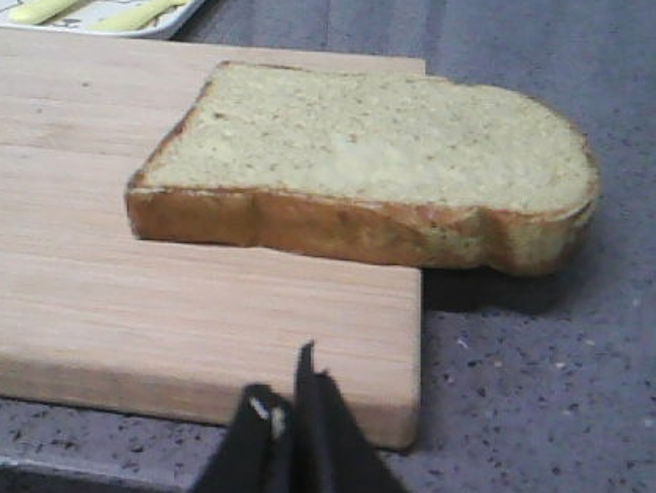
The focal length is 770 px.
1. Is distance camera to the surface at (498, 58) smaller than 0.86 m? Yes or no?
yes
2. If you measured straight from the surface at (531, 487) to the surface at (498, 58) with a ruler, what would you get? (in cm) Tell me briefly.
The straight-line distance between the surface at (531, 487) and the surface at (498, 58) is 30.9 cm.
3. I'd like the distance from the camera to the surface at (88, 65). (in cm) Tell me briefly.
The depth of the surface at (88, 65) is 35.9 cm.
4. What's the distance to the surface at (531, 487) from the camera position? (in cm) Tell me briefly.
The depth of the surface at (531, 487) is 18.8 cm.
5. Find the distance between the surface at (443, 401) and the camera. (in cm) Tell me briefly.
The estimated depth of the surface at (443, 401) from the camera is 21.0 cm.
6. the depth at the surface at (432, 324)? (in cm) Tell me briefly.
The surface at (432, 324) lies at roughly 23.8 cm from the camera.
